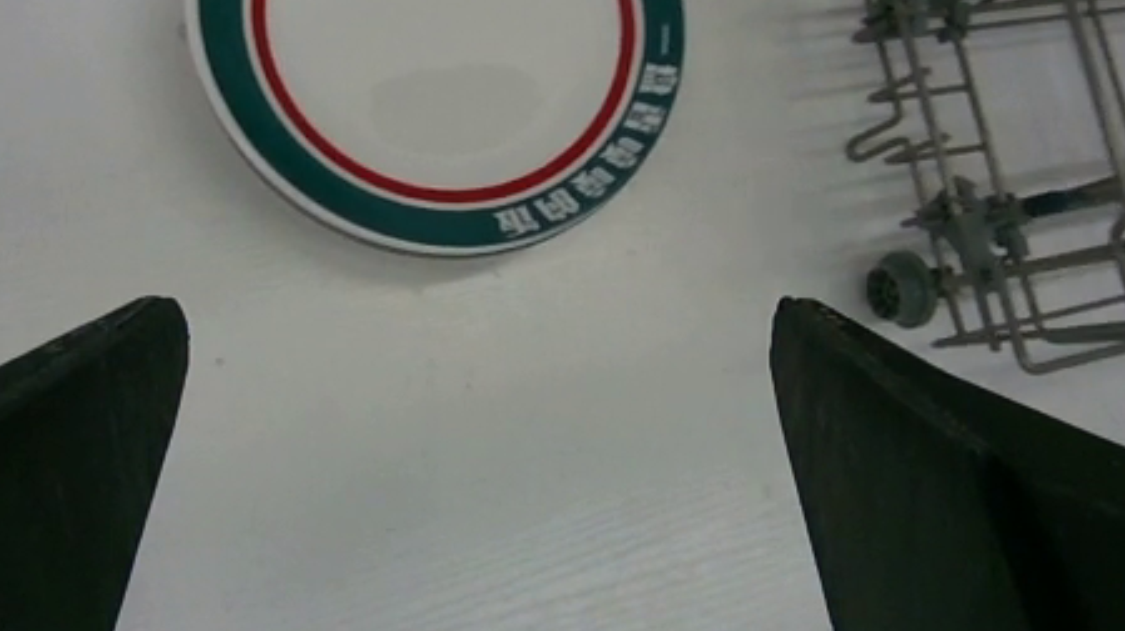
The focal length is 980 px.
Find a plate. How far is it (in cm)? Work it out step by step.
Pixel: (437, 16)
Opposite edges: (189, 15), (680, 15)
Span in pixels = 680 - 189 = 491 px
Physical span ≈ 19.8 cm
Depth = focal length × physical span / span in pixels = 980 × 19.8 / 491 = 39.5 cm
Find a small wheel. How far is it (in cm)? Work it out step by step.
Pixel: (903, 296)
Opposite edges: (876, 265), (931, 320)
Span in pixels = √((931 - 876)² + (320 - 265)²) = 78 px
Physical span ≈ 3.3 cm
Depth = focal length × physical span / span in pixels = 980 × 3.3 / 78 = 41.5 cm
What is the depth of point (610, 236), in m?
0.44
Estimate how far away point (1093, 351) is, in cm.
48.9
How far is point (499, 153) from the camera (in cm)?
41.5
